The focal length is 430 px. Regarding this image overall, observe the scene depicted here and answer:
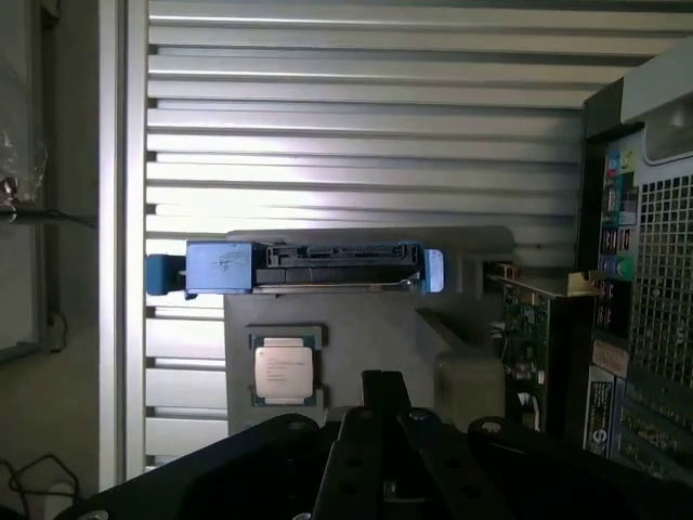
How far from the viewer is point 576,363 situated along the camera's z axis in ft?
1.010

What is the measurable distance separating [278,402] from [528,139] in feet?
0.888

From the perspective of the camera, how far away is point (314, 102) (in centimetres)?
32.1

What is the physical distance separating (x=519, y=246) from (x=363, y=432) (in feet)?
0.868

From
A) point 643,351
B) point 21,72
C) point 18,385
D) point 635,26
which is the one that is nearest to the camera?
point 643,351

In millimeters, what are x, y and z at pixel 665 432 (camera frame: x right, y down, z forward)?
(184, 96, 242)

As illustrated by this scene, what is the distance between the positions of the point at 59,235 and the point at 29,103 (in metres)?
0.336

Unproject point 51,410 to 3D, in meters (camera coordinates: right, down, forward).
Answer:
(-0.824, 0.406, 1.180)

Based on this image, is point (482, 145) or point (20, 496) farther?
point (20, 496)

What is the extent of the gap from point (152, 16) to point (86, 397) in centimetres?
116.8

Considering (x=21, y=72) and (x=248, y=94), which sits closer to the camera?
(x=248, y=94)

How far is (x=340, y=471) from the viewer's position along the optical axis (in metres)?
0.081

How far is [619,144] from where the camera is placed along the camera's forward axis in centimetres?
28.0

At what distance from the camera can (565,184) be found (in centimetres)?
32.0

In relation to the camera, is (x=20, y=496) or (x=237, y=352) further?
(x=20, y=496)

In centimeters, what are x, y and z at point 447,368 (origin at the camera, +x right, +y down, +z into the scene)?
(4.5, 4.6, 18.7)

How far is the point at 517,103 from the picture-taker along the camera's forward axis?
31.7cm

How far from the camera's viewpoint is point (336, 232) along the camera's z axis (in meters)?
0.325

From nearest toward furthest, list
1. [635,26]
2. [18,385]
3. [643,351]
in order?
[643,351]
[635,26]
[18,385]

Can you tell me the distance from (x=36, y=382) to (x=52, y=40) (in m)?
0.927

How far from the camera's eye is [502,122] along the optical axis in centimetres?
31.8

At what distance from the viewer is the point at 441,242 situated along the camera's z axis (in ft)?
1.046

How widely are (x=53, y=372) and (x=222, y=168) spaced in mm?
1170
